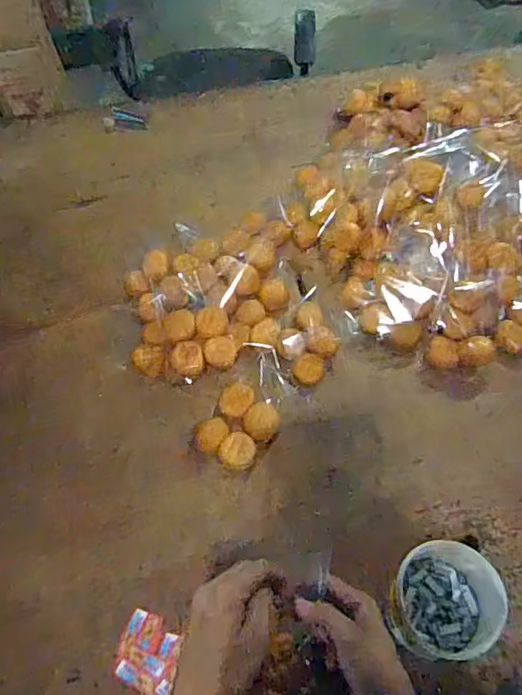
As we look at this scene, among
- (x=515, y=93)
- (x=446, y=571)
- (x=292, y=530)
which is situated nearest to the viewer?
(x=446, y=571)

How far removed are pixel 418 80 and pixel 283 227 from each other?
489 mm

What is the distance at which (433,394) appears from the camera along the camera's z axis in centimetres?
81.3

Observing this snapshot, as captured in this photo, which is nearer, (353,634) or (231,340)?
(353,634)

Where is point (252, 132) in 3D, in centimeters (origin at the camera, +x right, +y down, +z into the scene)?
(-1.6, -45.1, 115.7)

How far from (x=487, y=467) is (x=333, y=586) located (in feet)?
1.114

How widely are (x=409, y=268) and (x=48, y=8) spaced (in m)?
1.908

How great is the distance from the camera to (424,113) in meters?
1.010

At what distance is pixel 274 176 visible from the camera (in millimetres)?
1090

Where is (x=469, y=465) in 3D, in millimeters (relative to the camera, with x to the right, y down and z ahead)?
(289, 163, 758)

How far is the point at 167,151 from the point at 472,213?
0.600m

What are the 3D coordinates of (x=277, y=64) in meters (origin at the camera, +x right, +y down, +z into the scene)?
(0.054, -0.880, 1.712)

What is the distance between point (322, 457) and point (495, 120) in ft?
2.235

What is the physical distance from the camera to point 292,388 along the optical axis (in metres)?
0.823

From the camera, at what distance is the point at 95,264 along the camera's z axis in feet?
3.262

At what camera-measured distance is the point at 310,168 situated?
3.492 ft

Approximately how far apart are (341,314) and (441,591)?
417mm

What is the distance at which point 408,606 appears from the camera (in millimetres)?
663

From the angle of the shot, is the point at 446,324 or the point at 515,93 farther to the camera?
the point at 515,93

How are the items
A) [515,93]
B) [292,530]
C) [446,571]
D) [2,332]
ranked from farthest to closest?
[515,93] → [2,332] → [292,530] → [446,571]

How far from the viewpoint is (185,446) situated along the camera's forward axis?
2.598 feet

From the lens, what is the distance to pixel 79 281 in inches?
38.74

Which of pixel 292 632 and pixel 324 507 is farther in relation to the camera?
pixel 324 507
